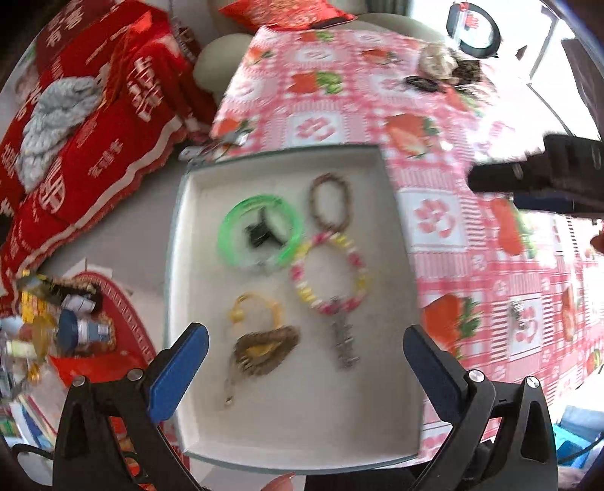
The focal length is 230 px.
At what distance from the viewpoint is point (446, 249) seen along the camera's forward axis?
7.97 inches

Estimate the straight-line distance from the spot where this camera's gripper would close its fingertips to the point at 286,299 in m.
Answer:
0.07

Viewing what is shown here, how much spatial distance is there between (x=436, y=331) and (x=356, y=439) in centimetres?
12.3

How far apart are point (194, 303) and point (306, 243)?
0.405ft

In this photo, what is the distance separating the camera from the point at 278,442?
0.16m

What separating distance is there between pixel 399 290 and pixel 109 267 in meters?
1.24

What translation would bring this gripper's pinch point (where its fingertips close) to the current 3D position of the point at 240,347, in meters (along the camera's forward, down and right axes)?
(0.043, 0.037, -0.052)

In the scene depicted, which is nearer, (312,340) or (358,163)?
(312,340)

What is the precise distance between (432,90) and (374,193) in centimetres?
26.1

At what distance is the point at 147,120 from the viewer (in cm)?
62.0

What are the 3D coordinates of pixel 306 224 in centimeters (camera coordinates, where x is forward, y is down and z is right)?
(21.6, -3.2, 0.2)

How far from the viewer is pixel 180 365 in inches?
3.04

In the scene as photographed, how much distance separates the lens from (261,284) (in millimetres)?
205

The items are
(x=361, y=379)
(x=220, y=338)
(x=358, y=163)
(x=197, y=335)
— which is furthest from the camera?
(x=358, y=163)

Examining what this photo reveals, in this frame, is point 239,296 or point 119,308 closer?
point 239,296

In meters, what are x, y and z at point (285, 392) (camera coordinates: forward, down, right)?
(0.176, 0.116, -0.017)

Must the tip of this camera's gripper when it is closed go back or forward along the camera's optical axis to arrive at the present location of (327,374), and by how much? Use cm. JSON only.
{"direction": "forward", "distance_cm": 4.8}

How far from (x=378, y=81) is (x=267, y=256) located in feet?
1.09

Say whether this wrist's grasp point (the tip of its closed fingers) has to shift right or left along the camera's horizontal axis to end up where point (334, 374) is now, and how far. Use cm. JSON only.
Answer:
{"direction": "right", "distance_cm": 2.5}

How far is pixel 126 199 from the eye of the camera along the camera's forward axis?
93.4cm

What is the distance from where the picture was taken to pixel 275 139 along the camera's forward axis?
26.2 centimetres

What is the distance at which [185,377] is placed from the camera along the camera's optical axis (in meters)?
0.08

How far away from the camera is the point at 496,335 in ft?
0.57

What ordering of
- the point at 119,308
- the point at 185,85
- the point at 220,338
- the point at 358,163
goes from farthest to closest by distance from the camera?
1. the point at 185,85
2. the point at 119,308
3. the point at 358,163
4. the point at 220,338

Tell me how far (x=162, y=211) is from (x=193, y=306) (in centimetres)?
90.4

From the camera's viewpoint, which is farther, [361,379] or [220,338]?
[220,338]

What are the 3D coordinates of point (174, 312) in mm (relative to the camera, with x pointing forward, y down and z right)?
(185, 49, -118)
